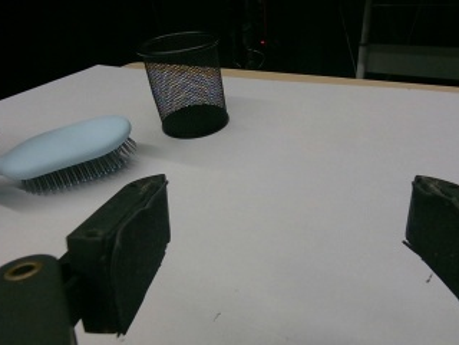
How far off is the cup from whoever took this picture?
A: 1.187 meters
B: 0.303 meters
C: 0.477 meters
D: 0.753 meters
B
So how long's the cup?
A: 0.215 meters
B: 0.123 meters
B
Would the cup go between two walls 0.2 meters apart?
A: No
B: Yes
B
